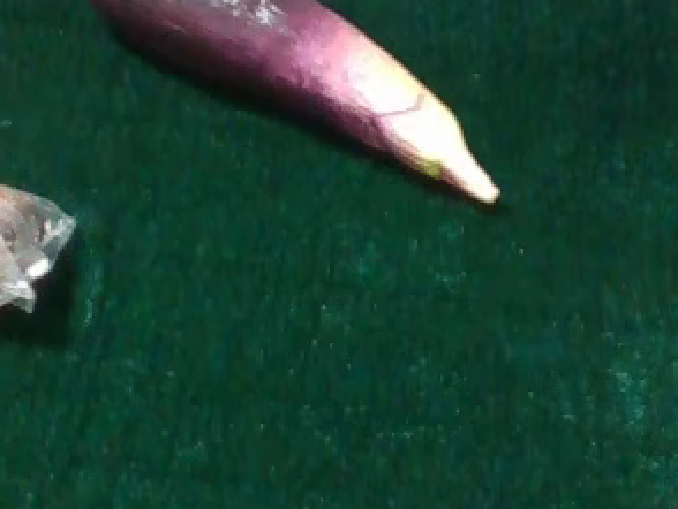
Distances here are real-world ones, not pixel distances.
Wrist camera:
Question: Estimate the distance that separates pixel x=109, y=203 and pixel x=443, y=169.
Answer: approx 4.6 inches

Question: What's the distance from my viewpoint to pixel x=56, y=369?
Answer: It's about 17.4 inches away.

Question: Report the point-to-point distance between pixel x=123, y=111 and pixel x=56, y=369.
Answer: Straight line: 4.5 inches.

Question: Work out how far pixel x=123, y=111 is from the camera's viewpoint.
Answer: It's roughly 20.2 inches from the lens.

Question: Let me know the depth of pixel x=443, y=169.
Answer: It's 19.5 inches away.

